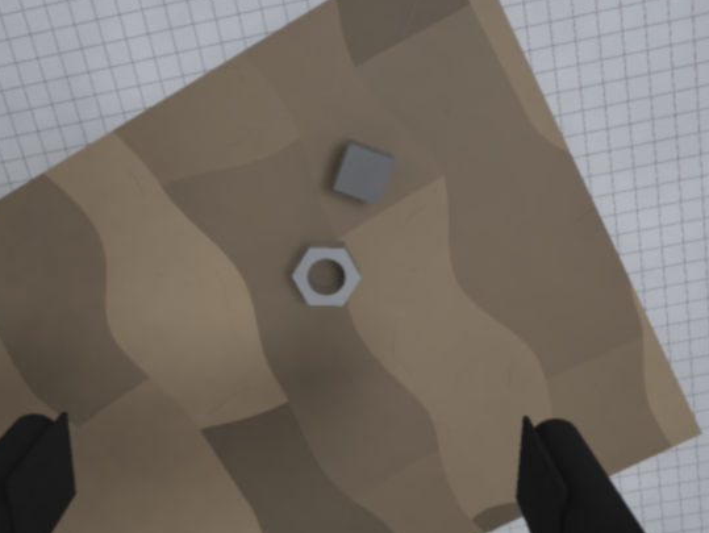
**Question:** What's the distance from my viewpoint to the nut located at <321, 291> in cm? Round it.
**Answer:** 30 centimeters

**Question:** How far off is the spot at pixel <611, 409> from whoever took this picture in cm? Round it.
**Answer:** 34 centimeters

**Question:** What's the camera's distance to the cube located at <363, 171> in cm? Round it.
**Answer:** 28 centimeters

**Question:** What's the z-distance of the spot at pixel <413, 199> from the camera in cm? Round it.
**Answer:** 30 centimeters

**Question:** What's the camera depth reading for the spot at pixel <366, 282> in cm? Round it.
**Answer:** 31 centimeters

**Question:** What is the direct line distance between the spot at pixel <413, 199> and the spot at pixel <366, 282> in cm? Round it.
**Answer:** 4 centimeters

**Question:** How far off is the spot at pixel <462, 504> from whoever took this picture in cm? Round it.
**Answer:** 35 centimeters

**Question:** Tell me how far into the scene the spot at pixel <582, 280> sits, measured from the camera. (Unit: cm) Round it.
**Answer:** 32 centimeters

